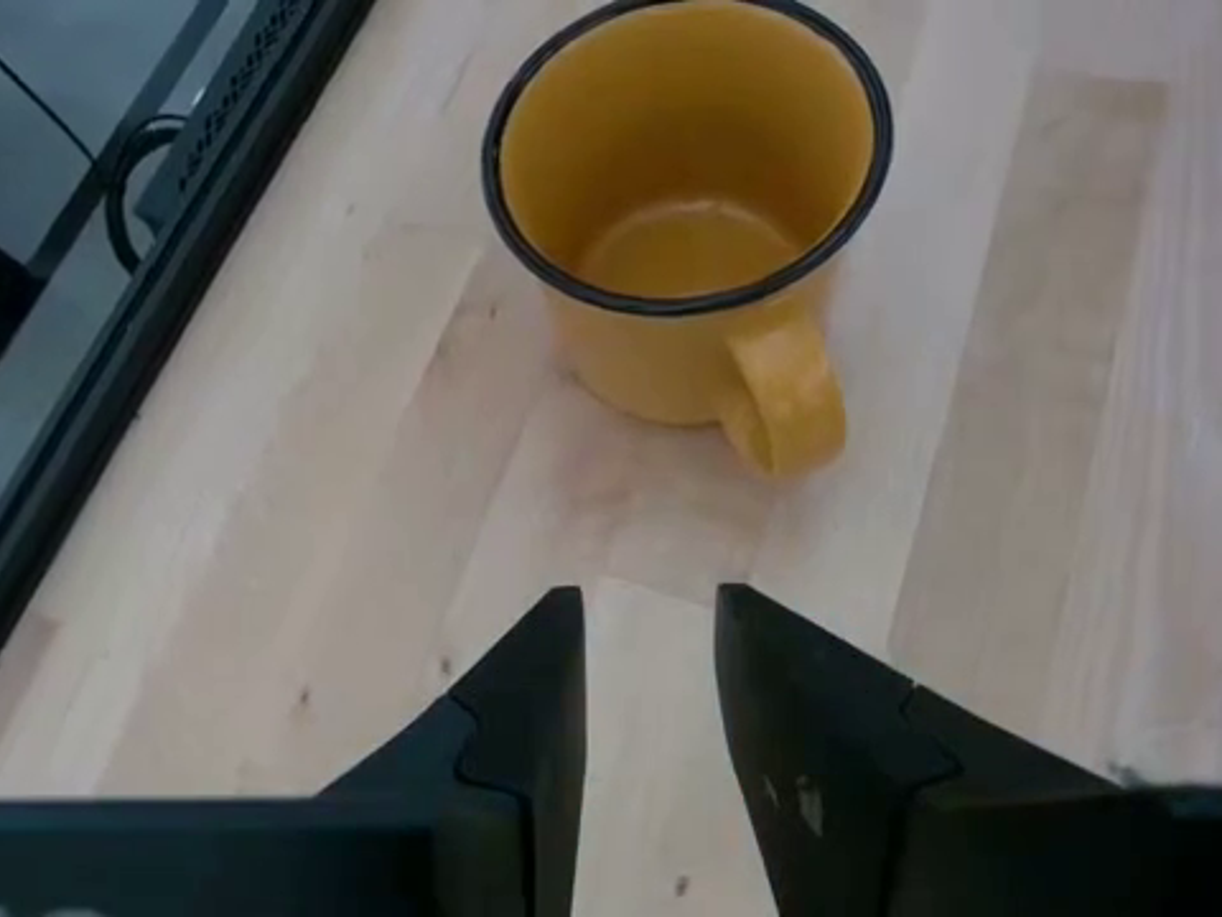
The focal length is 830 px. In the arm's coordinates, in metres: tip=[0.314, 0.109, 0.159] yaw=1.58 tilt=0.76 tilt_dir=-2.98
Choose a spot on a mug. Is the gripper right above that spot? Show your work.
Mug: at (688, 149)
Going straight down, the gripper lands at: (673, 734)
Gap right in the image ≈ 0.016 m
Gap up in the image ≈ 0.196 m
Image right, in the arm's axes = (cos(yaw), sin(yaw)) = (cos(1.58), sin(1.58)) = (-0.009, 1.000)
Image up, in the arm's axes = (-sin(yaw), cos(yaw)) = (-1.000, -0.009)
Move = gap right * image right + gap up * image up = 0.016 * (-0.009, 1.000) + 0.196 * (-1.000, -0.009) = (-0.196, 0.014) m
Target = tip + move = (0.314, 0.109) + (-0.196, 0.014) = (0.118, 0.123) m
Distance to move = sqrt((-0.196)^2 + 0.014^2) = 0.196 m
Lined up (within 0.02 m)? 0.196 >= 0.02, so no
